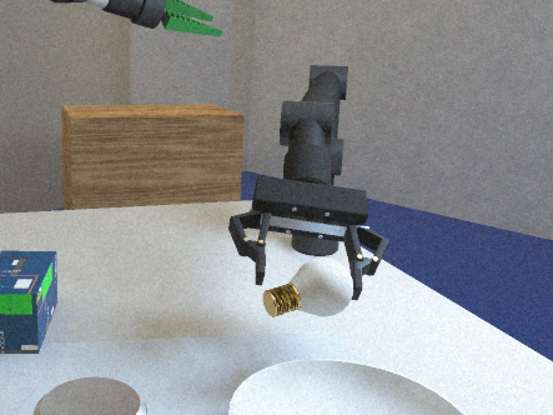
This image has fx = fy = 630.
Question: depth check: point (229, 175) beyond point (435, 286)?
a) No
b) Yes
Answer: a

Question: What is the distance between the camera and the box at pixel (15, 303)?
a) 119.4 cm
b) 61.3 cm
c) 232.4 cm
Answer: b

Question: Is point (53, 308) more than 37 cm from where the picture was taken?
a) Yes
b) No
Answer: a

